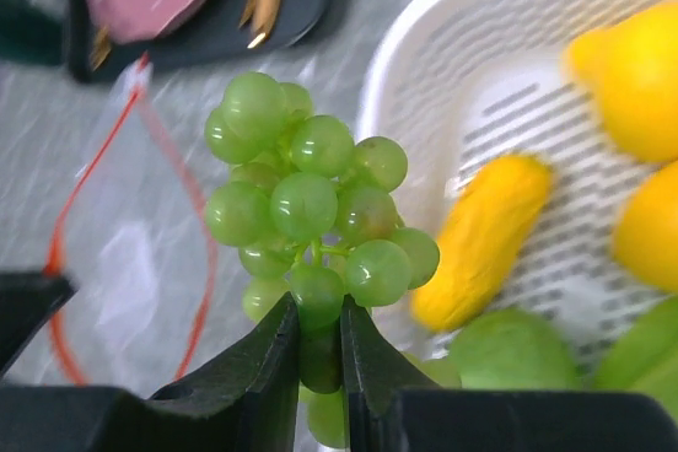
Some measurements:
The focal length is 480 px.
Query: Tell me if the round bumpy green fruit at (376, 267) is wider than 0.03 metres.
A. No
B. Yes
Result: A
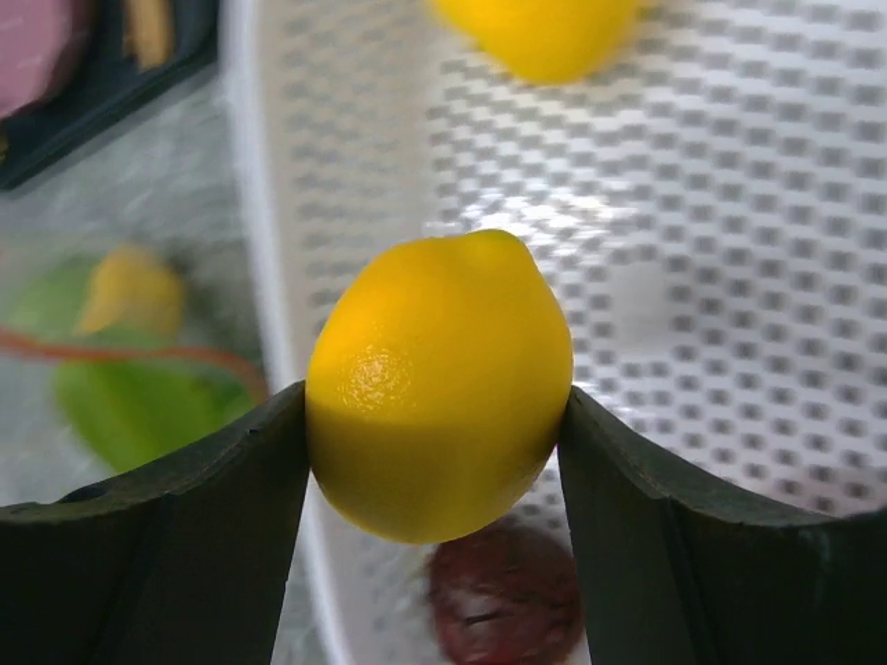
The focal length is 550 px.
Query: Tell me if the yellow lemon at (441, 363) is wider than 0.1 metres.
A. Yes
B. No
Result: B
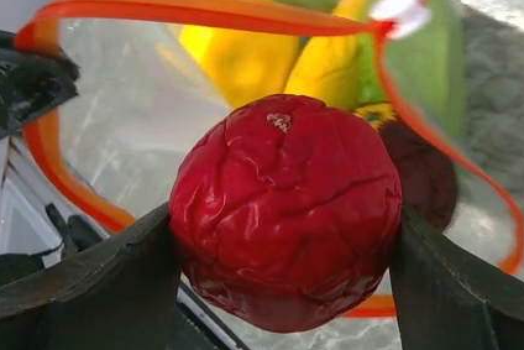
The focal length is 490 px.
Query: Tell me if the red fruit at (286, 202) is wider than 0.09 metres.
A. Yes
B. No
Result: B
